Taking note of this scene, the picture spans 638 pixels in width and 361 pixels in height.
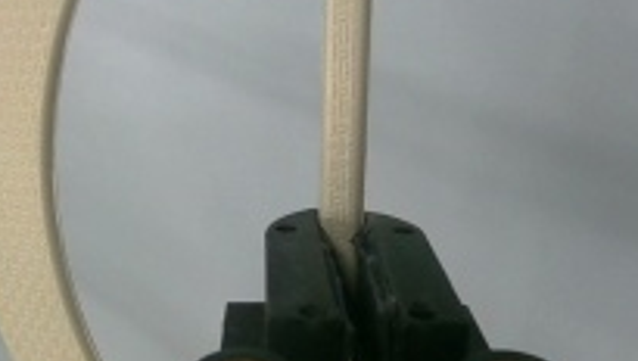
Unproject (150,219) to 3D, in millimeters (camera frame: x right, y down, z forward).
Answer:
(-56, 13, 221)

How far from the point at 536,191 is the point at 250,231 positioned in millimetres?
83

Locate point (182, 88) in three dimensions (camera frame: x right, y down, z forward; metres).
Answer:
(-0.044, -0.029, 0.218)

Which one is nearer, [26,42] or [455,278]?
[26,42]

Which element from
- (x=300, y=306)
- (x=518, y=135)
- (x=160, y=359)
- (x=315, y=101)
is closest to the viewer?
(x=300, y=306)

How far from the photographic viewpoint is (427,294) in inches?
3.10

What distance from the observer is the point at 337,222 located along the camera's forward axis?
0.093 meters

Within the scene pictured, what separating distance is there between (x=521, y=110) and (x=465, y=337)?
104 mm

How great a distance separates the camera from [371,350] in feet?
0.270

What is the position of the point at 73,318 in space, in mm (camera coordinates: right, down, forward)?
(-35, 20, 94)

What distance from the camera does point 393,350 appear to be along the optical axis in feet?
0.243

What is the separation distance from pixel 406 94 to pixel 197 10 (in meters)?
0.078

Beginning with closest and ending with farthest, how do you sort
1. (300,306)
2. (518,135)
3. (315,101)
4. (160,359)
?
(300,306), (518,135), (315,101), (160,359)

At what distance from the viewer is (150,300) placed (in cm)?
21.9

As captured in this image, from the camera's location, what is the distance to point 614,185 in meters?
0.156

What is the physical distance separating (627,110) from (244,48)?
108mm

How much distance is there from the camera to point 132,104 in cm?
22.9

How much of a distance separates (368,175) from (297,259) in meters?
0.100

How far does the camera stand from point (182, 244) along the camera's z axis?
0.214 metres

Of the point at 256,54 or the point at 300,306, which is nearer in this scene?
the point at 300,306

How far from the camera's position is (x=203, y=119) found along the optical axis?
213 mm

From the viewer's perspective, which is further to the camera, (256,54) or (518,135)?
(256,54)

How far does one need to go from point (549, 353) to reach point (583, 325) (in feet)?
0.034
